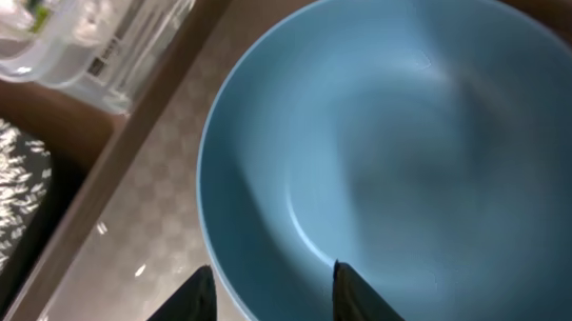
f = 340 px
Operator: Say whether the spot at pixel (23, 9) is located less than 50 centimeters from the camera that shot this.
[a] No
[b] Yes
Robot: [b]
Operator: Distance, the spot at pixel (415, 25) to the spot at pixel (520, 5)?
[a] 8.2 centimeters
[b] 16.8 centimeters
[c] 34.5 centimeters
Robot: [a]
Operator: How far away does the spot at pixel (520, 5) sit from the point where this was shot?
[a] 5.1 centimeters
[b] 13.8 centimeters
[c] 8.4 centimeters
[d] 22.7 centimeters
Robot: [d]
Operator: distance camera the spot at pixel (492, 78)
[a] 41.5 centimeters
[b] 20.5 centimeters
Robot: [b]
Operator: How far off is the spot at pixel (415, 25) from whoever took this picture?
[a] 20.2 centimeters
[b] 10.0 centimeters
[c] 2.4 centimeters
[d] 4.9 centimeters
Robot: [a]
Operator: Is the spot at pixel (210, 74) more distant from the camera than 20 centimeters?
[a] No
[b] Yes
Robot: [b]
